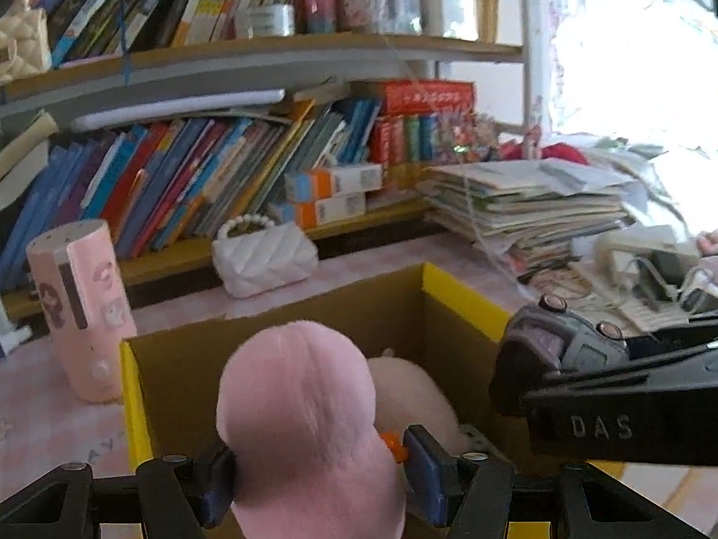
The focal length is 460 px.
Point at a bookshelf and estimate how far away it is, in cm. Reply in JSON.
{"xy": [303, 55], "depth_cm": 62.7}
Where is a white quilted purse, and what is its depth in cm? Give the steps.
Location: (276, 257)
Opposite edges: (214, 266), (307, 237)
Size in pixels = √((307 - 214)² + (266 - 237)²) = 97 px
Actual size ≈ 13.2 cm
Distance from the camera = focal length · actual size / size in pixels = 460 · 13.2 / 97 = 62.6 cm
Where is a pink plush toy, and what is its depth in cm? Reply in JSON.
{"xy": [318, 492], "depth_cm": 11.7}
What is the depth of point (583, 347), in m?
0.170
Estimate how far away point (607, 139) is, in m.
1.326
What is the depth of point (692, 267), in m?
0.497
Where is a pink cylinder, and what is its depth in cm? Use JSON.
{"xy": [73, 259], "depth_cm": 35.2}
